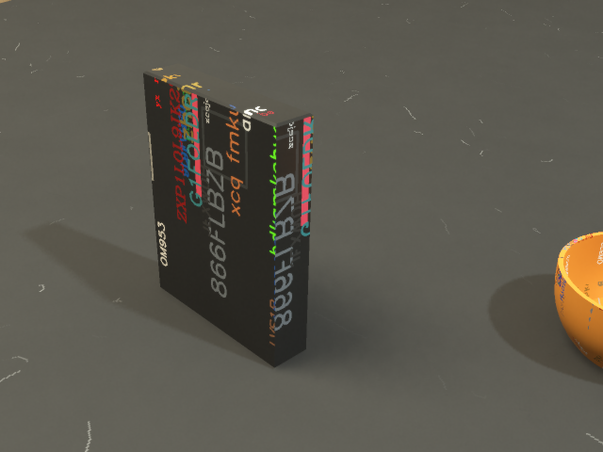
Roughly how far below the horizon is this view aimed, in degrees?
29
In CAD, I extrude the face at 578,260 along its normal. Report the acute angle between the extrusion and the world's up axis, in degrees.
83
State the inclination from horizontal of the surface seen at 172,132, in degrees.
90
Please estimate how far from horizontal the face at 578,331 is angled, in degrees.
73
